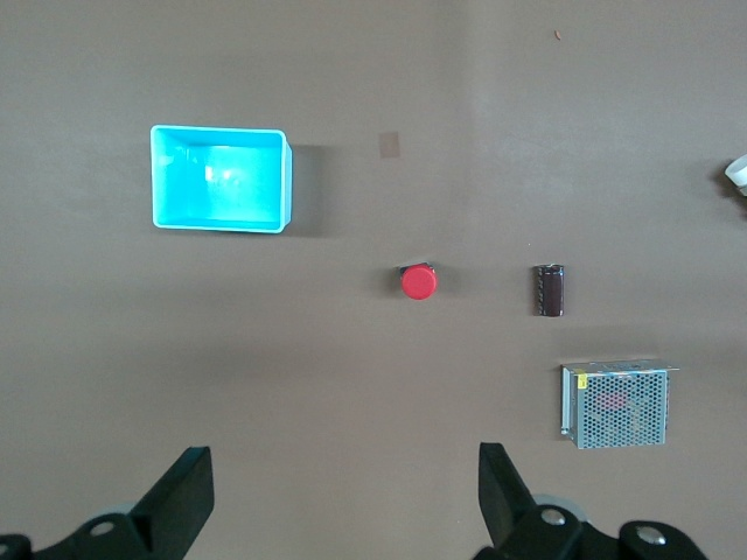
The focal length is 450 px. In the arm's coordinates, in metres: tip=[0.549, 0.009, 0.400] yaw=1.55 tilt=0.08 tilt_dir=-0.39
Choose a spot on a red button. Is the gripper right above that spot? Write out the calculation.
Red button: pixel (419, 282)
Spot straight below the gripper: (378, 281)
Offset right in the image ≈ 0.047 m
Offset up in the image ≈ 0.010 m
Image right, in the arm's axes = (cos(yaw), sin(yaw)) = (cos(1.55), sin(1.55)) = (0.021, 1.000)
Image up, in the arm's axes = (-sin(yaw), cos(yaw)) = (-1.000, 0.021)
Move = offset right * image right + offset up * image up = 0.047 * (0.021, 1.000) + 0.010 * (-1.000, 0.021) = (-0.009, 0.047) m
New position = tip + move = (0.549, 0.009) + (-0.009, 0.047) = (0.540, 0.056) m
Length of the move = sqrt((-0.009)^2 + 0.047^2) = 0.048 m
Lined up (within 0.02 m)? 0.048 >= 0.02, so no
